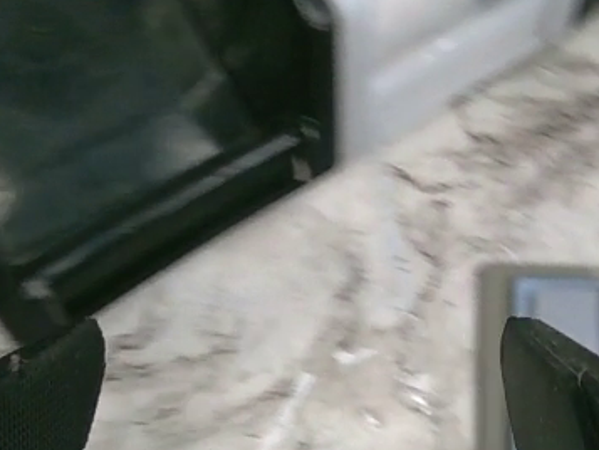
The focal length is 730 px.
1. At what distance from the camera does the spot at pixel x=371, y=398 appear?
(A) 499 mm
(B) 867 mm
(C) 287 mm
(C) 287 mm
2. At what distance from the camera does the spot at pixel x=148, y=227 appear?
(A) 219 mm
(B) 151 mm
(A) 219 mm
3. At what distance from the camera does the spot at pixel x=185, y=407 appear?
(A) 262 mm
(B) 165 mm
(A) 262 mm
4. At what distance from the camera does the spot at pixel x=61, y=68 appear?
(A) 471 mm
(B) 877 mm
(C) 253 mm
(C) 253 mm
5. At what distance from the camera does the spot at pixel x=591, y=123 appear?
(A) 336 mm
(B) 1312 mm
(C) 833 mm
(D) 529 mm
(A) 336 mm
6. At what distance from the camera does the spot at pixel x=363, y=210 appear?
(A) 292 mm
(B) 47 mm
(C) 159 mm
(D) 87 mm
(A) 292 mm
